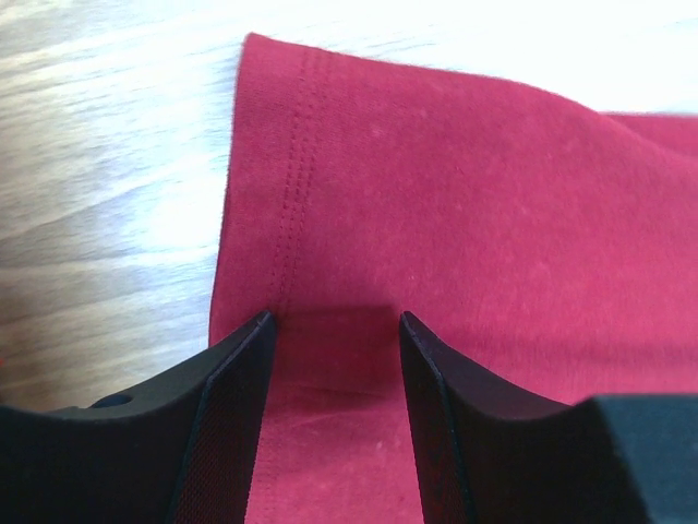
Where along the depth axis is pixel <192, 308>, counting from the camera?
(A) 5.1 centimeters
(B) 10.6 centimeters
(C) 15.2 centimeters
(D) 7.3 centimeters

C

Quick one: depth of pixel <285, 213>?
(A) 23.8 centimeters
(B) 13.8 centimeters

B

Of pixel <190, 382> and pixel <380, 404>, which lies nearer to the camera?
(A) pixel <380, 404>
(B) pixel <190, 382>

B

